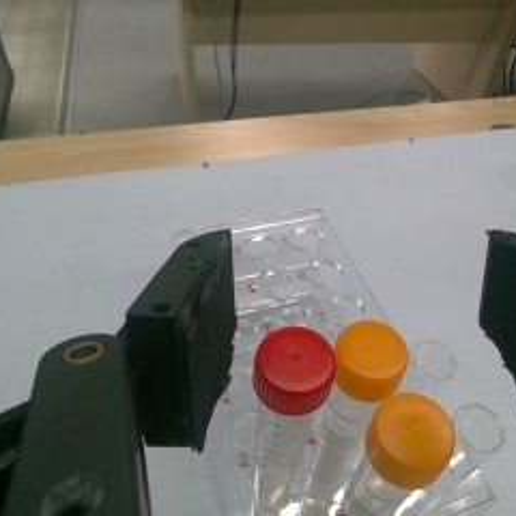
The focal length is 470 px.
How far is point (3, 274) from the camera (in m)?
0.29
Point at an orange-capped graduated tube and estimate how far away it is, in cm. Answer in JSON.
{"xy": [411, 428], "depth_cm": 11.4}
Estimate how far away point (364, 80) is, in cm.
210.6
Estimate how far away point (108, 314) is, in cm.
27.5
